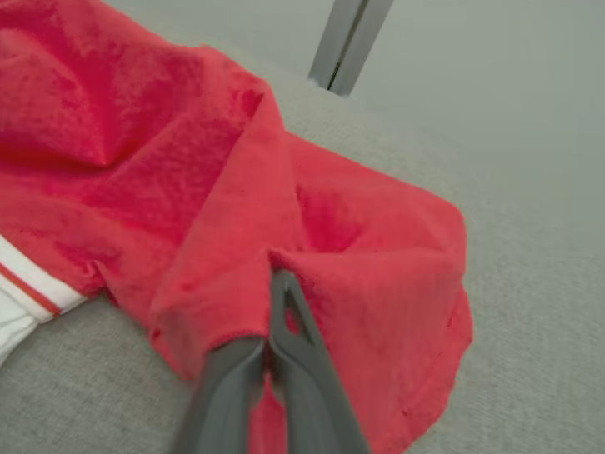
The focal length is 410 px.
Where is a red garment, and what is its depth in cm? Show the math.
Pixel: (81, 143)
Edges: (104, 288), (209, 48)
Span in pixels = √((209 − 104)² + (288 − 48)²) = 262 px
Physical span ≈ 12.3 cm
Depth = focal length × physical span / span in pixels = 410 × 12.3 / 262 = 19.2 cm
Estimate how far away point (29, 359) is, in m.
0.16
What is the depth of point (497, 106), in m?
0.59
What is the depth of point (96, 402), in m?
0.15
